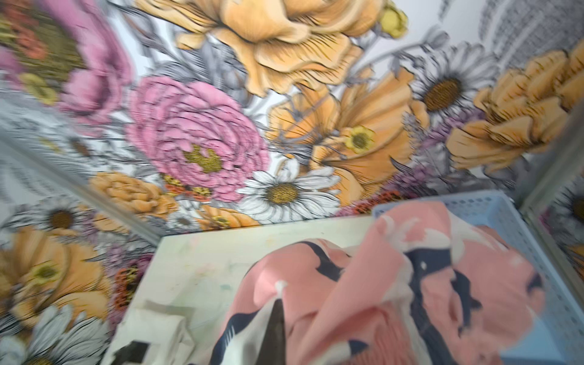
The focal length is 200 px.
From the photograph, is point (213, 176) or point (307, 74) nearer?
point (307, 74)

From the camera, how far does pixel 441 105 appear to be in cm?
35.7

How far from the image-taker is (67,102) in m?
0.443

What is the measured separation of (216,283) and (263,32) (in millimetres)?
625

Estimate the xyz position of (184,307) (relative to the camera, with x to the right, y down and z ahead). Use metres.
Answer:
(-0.319, 0.335, 0.634)

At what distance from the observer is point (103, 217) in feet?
2.432

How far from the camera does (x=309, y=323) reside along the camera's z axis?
83mm

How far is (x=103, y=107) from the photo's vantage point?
441 millimetres

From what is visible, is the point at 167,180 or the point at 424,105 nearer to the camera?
the point at 424,105

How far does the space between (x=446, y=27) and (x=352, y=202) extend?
0.383 meters

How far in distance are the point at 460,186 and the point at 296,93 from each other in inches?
17.45

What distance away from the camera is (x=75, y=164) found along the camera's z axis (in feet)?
1.977

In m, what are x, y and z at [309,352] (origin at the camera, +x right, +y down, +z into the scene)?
(0.007, 0.048, 0.065)

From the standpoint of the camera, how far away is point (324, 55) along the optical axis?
32.2cm

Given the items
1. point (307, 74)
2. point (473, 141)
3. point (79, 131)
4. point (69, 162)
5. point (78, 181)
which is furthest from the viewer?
point (78, 181)

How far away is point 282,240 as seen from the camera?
2.123 feet

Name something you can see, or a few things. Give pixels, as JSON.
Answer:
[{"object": "pink garment", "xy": [379, 285]}]

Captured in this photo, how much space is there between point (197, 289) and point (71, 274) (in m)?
0.400
